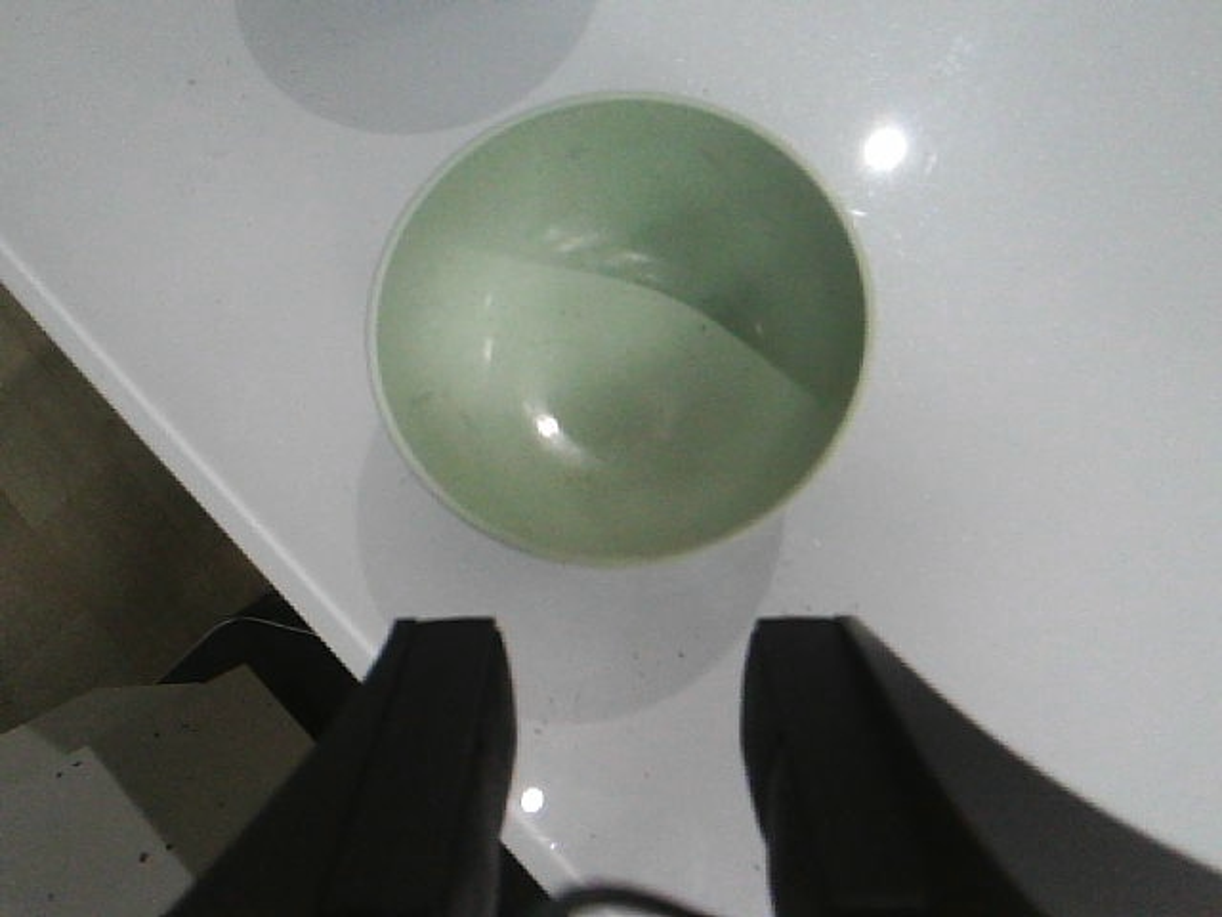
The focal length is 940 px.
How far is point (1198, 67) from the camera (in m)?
0.323
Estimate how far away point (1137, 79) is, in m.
0.324
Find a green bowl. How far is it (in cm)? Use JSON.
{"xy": [617, 329], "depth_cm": 29.8}
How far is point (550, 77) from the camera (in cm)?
33.5
